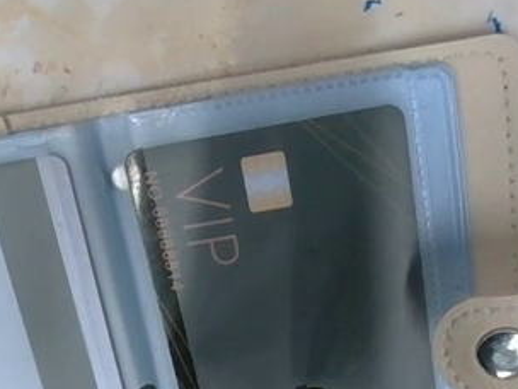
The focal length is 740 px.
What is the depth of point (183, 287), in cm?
15.2
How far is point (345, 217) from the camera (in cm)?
14.4
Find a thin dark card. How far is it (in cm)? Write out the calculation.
Pixel: (275, 207)
Opposite edges: (168, 338), (423, 292)
Apparent size = √((423 - 168)² + (338 - 292)²) = 259 px
Physical size ≈ 5.4 cm
Distance = focal length · physical size / apparent size = 740 · 5.4 / 259 = 15.4 cm
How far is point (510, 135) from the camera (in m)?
0.140
